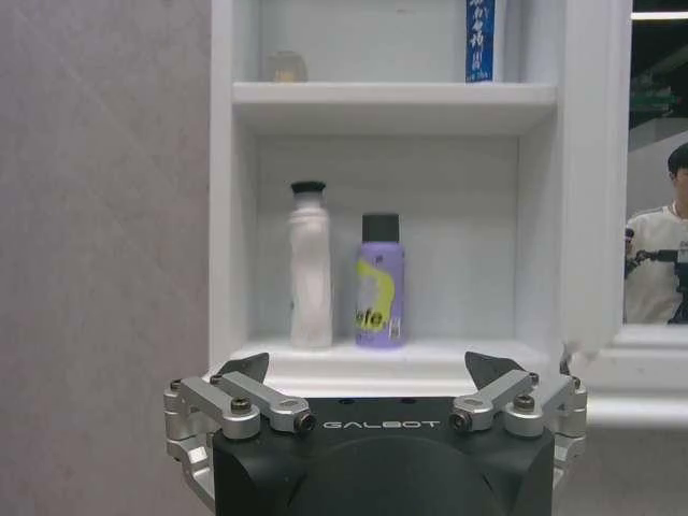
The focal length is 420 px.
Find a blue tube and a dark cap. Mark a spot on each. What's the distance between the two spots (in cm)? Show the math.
Blue tube: at (479, 39), depth ≈ 39.0 cm
Dark cap: at (381, 228), depth ≈ 37.2 cm
Gap in the image plane ≈ 20.2 cm
Depth gap = 39.0 − 37.2 = 1.8 cm
Straight-line distance = √(gap in the image plane² + depth gap²) = √(20.2² + 1.8²) = 20.3 cm
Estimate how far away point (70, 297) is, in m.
0.45
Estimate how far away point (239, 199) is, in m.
0.36
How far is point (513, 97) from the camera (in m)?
0.33
